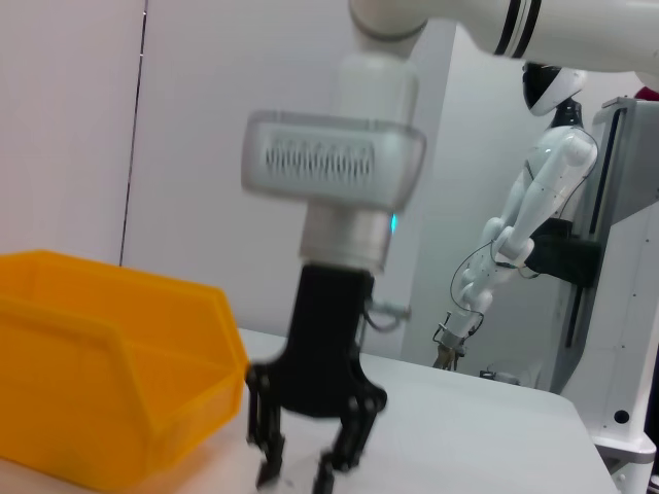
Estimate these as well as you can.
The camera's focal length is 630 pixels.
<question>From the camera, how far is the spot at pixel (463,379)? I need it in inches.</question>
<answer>29.4 in</answer>
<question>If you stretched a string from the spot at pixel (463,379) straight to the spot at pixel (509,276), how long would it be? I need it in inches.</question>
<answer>45.2 in</answer>
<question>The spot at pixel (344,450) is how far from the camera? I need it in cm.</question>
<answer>38.9 cm</answer>
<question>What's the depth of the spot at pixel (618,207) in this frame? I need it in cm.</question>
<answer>183.1 cm</answer>
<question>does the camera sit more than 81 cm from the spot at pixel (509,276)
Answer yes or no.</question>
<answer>yes</answer>
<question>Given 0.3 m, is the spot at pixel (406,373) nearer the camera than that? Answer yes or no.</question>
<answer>no</answer>
